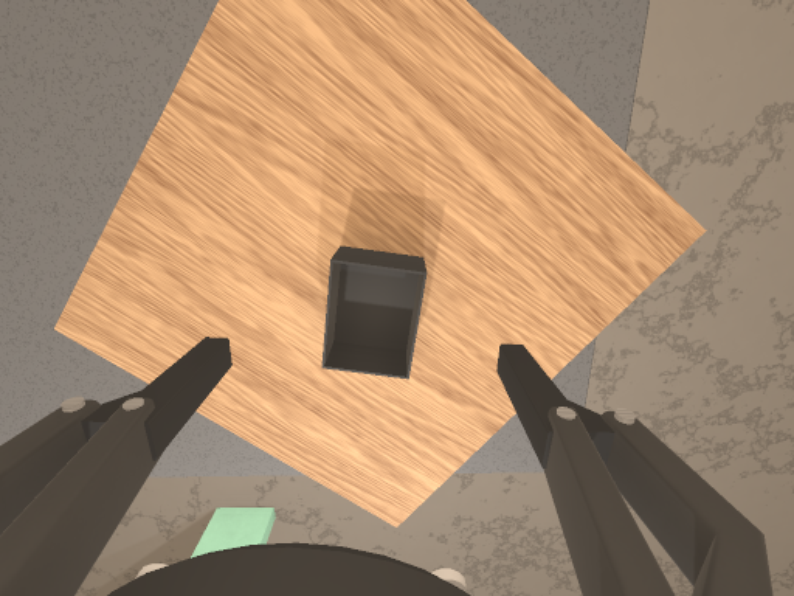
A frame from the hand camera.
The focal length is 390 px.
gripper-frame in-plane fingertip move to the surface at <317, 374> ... 2.6 in to the left / 5.2 in down
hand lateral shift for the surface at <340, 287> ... 1.5 in to the left
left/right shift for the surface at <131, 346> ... 9.6 in to the left
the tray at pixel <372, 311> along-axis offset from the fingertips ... 8.0 in
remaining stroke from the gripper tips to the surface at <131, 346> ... 8.2 in
